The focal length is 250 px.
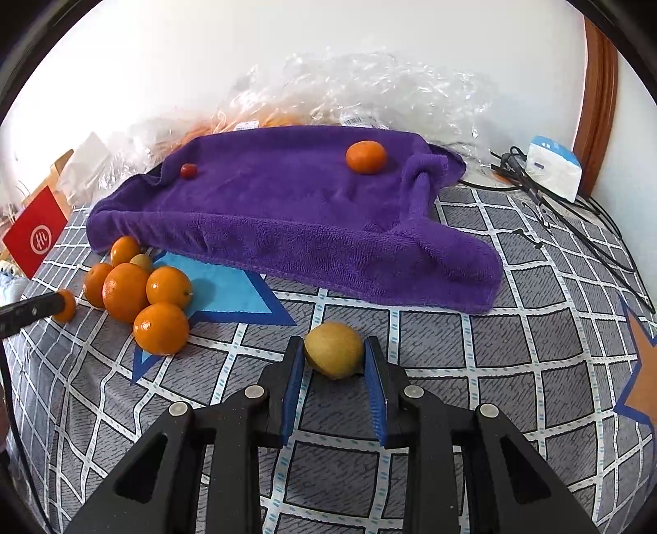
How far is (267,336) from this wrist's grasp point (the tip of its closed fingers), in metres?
0.038

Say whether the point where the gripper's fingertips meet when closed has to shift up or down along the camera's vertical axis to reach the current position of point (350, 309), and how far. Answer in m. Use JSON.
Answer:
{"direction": "up", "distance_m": 0.020}

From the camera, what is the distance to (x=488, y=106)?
0.257 meters

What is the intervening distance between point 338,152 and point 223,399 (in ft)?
0.885

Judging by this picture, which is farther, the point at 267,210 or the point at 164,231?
the point at 267,210

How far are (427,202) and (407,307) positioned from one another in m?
0.070

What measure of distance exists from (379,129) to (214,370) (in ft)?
0.935

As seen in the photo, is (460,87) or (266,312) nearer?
(266,312)

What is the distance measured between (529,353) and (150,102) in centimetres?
76.6

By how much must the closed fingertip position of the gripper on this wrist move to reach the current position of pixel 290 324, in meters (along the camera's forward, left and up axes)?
(0.008, 0.025, 0.011)

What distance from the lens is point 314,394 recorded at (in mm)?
109

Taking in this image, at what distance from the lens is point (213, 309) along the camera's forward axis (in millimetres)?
146

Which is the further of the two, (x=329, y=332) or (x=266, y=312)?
(x=266, y=312)

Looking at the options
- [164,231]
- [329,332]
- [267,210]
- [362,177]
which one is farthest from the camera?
[362,177]

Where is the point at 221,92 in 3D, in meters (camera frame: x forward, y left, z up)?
(0.364, 0.225, 0.373)

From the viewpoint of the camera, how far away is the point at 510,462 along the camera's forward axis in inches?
1.75

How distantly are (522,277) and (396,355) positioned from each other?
112 mm

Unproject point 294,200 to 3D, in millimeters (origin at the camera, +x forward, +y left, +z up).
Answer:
(209, 34, 68)

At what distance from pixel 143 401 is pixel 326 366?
110 millimetres

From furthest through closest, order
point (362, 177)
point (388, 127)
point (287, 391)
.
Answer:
point (388, 127) > point (362, 177) > point (287, 391)

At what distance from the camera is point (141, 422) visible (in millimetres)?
91

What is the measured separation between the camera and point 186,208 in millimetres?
218

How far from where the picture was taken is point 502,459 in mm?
43

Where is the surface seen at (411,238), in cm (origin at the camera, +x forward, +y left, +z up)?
(12.2, -3.9, 2.1)

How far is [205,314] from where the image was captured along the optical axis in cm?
14.3

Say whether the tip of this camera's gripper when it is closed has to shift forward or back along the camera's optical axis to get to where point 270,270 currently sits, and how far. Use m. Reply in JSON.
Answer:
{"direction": "forward", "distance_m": 0.027}

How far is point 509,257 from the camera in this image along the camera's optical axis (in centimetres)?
15.6
